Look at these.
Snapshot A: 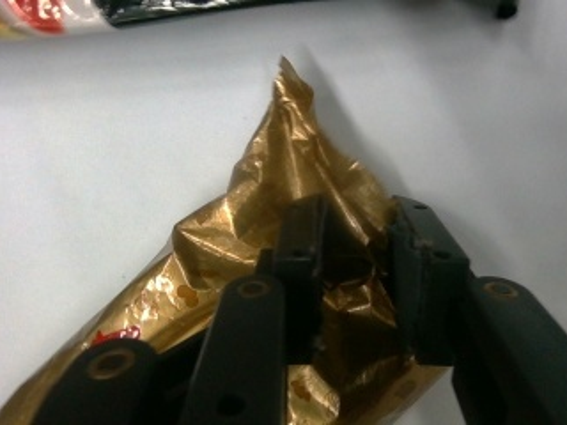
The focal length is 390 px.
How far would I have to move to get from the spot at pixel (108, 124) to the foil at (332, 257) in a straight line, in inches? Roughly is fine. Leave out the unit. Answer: 4
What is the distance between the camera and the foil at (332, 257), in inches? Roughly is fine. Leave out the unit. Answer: 3
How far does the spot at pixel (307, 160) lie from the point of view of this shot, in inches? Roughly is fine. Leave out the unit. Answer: 3
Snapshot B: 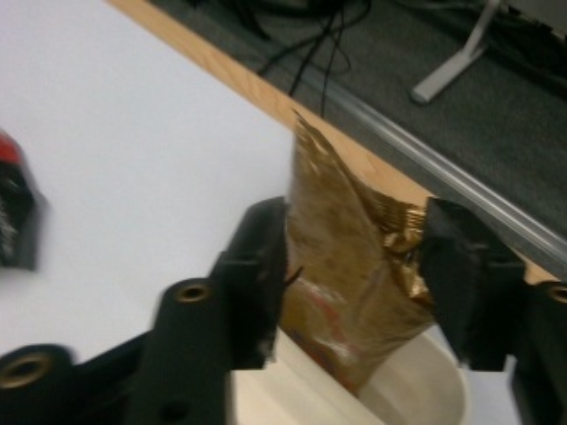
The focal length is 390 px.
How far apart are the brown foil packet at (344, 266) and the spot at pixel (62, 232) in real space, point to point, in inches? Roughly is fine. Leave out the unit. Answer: 10
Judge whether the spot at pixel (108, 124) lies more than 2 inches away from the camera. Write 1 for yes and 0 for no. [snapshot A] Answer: 1
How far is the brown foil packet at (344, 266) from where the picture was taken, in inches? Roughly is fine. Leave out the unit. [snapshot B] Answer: 6
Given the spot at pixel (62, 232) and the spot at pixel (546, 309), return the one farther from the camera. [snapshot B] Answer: spot at pixel (62, 232)
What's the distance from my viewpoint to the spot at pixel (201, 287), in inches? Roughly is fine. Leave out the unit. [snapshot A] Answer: 3
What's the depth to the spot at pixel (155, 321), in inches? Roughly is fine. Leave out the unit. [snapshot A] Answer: 3
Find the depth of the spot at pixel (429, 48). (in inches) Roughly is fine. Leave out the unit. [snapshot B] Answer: 61
